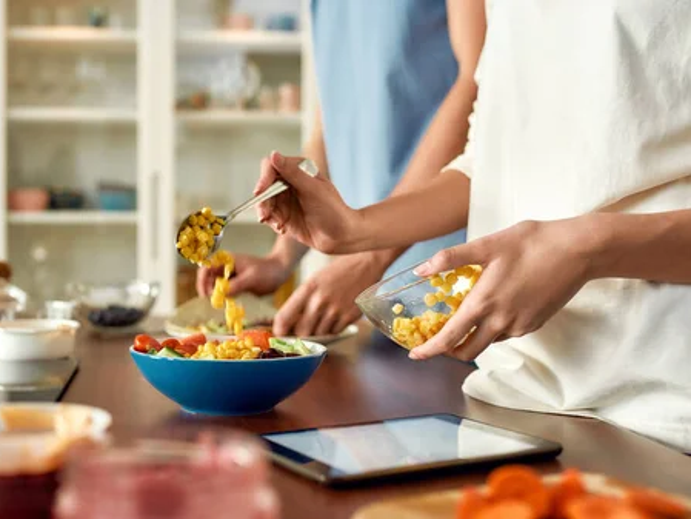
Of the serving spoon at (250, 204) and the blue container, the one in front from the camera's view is the blue container.
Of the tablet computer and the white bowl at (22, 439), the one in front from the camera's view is the white bowl.
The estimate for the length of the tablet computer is 0.23 m.
